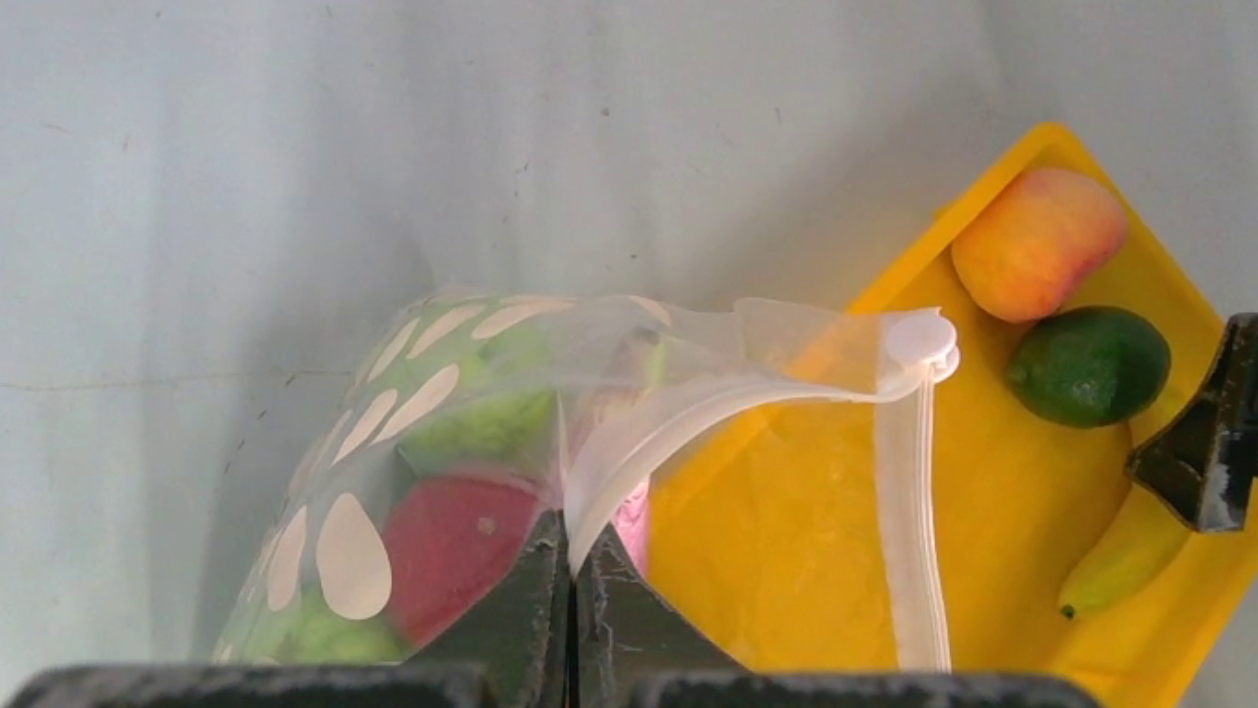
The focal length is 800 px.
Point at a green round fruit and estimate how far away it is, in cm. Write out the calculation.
Location: (1094, 357)
Opposite edges: (1009, 367), (1170, 367)
Span in pixels = 1170 - 1009 = 161 px
True span ≈ 8.1 cm
Depth = focal length · true span / span in pixels = 800 · 8.1 / 161 = 40.2 cm
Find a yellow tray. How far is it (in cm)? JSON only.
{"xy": [1028, 474], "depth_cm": 44.8}
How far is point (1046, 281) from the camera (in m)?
0.40
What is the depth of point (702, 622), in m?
0.38
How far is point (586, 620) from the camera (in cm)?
9.7
